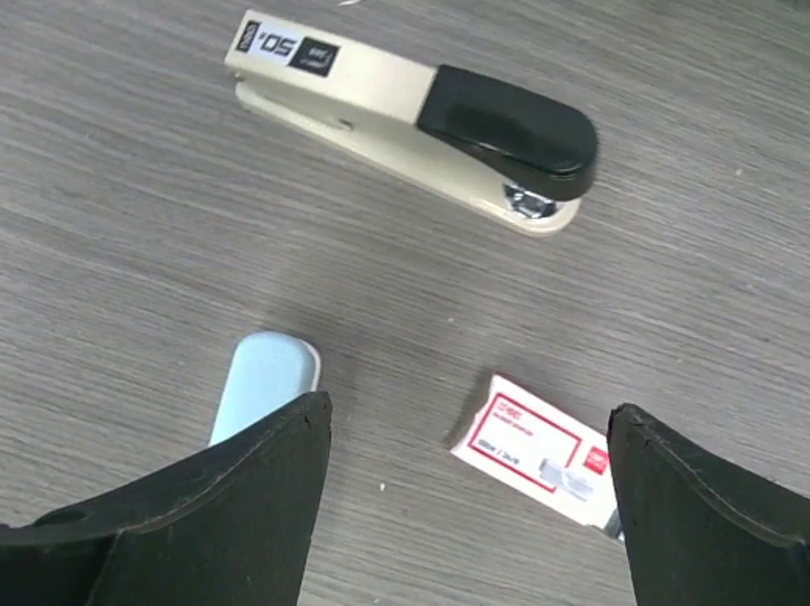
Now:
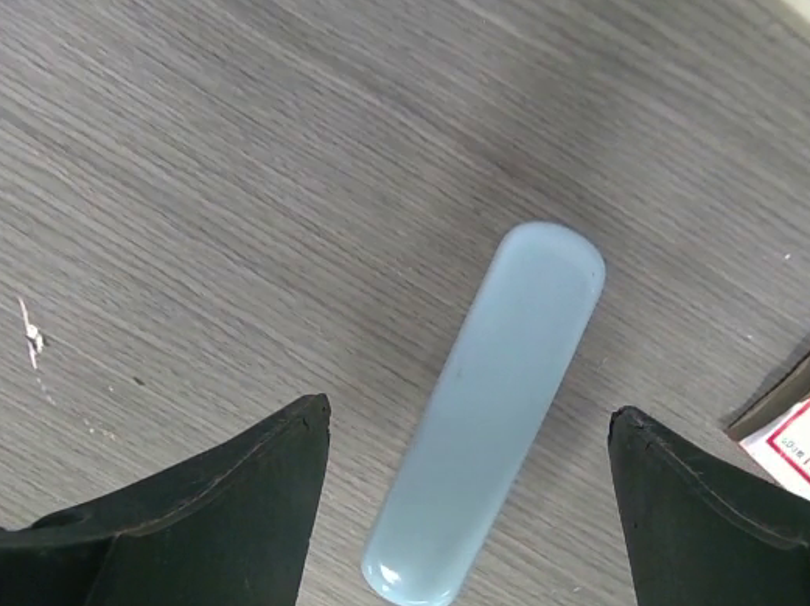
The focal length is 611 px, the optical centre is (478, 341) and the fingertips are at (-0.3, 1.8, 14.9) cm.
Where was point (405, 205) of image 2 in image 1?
[179, 344]
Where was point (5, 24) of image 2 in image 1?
out of view
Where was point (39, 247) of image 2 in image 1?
out of view
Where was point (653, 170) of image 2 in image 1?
[345, 283]
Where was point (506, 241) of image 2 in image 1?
[235, 350]
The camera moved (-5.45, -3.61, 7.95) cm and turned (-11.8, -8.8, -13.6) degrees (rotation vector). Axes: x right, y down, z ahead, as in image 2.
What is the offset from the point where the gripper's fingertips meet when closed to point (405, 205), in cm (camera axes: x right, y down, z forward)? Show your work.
Same point in image 1: (179, 344)
Lens distortion: small
Without the rotation = (179, 344) rotated by (11.8, 8.8, 13.6) degrees = (302, 163)
Parallax in x = 302 - 405 = -103 px
Pixels from centre = 302 - 478 = -176 px
Depth = (focal length * move right - pixels from centre * move ahead) / parallax = (611 * (-5.45) - (-176) * 7.95) / (-103) = (-3329.95 - (-1399.2)) / (-103) = -1930.75 / (-103) = 18.7 cm
Right of the camera = (x - centre x) * depth / focal length = (405 - 478) * 18.7 / 611 = -2.2 cm
Down from the camera = (y - centre y) * depth / focal length = (205 - 341) * 18.7 / 611 = -4.2 cm
Offset = (right, down, depth) - fingertips = (-2.2, -4.2, 18.7) - (-0.3, 1.8, 14.9) = (-1.9, -6.0, 3.8) cm
Is that point where the fingertips would close? no
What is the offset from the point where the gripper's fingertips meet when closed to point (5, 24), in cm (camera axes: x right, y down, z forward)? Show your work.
Same point in image 1: out of view, so can't triangulate
Depth ~ 18.0 cm
Right of the camera ~ -14.1 cm
Down from the camera ~ -9.5 cm
Offset = (right, down, depth) - fingertips = (-14.1, -9.5, 18.0) - (-0.3, 1.8, 14.9) = (-13.8, -11.3, 3.1) cm
Is that point where the fingertips would close? no
